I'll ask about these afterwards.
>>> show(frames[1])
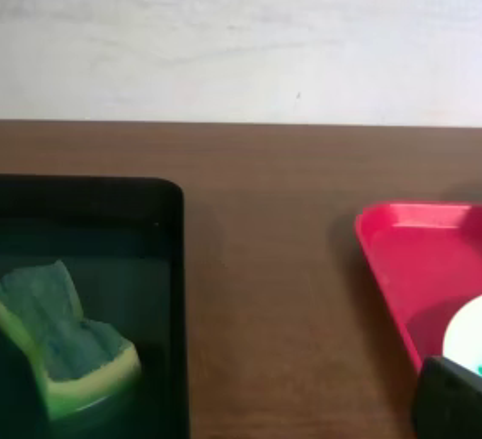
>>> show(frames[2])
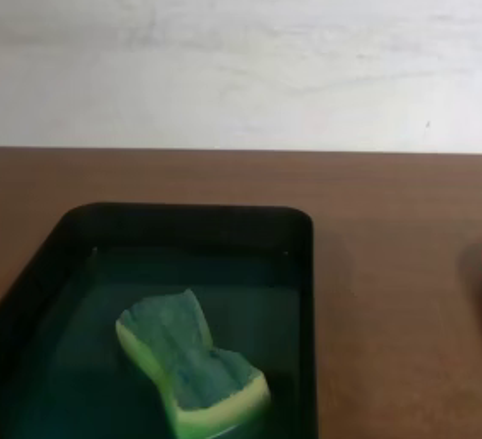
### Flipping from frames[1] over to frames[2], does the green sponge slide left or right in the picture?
right

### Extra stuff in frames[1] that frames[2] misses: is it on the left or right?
right

